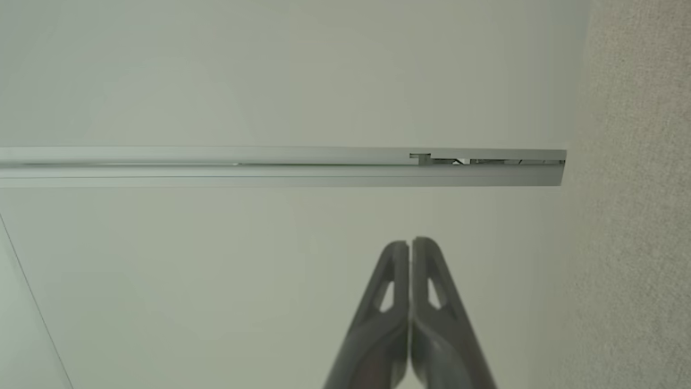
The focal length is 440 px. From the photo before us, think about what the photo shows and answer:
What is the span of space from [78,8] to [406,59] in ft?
1.585

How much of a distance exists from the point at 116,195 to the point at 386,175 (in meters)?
0.454

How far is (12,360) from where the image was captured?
910mm

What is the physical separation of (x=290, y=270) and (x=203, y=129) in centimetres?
29.0

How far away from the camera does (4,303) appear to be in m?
0.864

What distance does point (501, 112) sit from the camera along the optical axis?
0.688 metres

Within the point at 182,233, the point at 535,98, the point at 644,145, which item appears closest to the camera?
the point at 644,145

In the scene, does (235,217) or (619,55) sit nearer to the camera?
(619,55)

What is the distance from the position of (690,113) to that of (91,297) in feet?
3.224

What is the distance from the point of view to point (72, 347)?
0.976m

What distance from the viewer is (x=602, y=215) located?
31.2cm

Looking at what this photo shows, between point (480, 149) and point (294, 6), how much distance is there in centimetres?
36.4

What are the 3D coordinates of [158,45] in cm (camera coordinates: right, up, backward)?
(-27.6, 22.2, -70.4)

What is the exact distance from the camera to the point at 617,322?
0.897 feet

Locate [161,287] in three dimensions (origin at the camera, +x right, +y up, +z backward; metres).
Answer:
(-0.341, -0.175, -0.865)

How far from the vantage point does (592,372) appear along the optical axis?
31.4 cm

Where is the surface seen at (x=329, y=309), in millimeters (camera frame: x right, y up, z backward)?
(-31, -224, -859)

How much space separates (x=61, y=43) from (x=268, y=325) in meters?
0.577

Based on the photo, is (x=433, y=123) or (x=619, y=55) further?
(x=433, y=123)

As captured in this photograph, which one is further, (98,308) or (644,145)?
(98,308)

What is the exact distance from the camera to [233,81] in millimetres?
734

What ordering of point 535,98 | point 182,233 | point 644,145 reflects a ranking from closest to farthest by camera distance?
point 644,145 < point 535,98 < point 182,233

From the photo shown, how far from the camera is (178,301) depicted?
0.874 m
